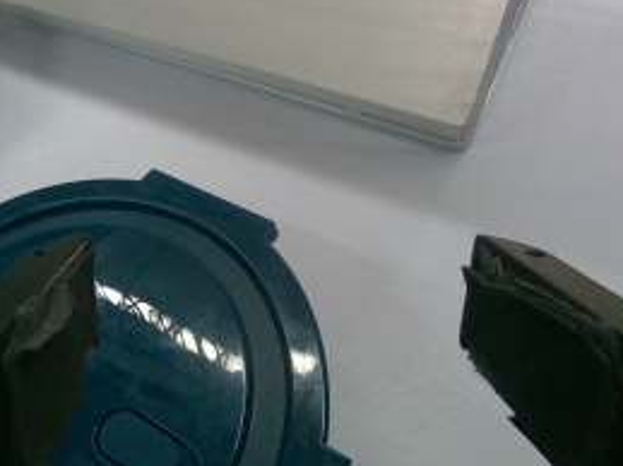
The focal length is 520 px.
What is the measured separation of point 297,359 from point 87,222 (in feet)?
0.274

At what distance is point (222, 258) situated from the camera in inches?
6.19

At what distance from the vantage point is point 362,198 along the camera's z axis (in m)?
0.260

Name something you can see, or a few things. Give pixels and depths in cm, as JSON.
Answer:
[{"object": "dark teal round lid", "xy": [123, 383], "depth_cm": 13.4}]

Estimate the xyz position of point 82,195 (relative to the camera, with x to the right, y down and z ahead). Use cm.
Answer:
(-7.8, -1.3, 16.9)

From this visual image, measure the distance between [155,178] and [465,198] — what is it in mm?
151

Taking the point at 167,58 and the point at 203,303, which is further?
the point at 167,58

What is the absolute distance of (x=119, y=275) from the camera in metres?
0.154

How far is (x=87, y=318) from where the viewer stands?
8.8 centimetres

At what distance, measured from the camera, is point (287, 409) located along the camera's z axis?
131 mm

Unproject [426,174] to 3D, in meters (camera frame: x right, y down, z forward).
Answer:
(0.055, -0.029, 0.268)

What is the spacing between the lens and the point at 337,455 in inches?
4.95

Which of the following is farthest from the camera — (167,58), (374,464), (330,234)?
(167,58)

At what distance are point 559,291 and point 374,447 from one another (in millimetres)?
136

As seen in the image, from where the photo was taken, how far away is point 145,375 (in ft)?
0.445

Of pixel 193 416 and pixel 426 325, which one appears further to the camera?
pixel 426 325

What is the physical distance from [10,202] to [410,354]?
16.1cm

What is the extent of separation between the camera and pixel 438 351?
21.7 centimetres
